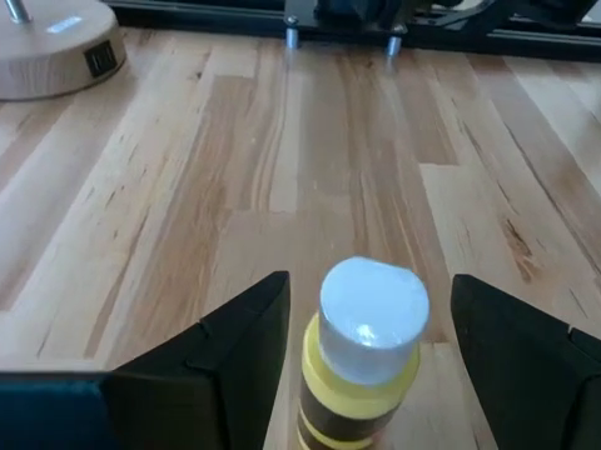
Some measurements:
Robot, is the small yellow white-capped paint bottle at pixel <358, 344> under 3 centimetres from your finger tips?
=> yes
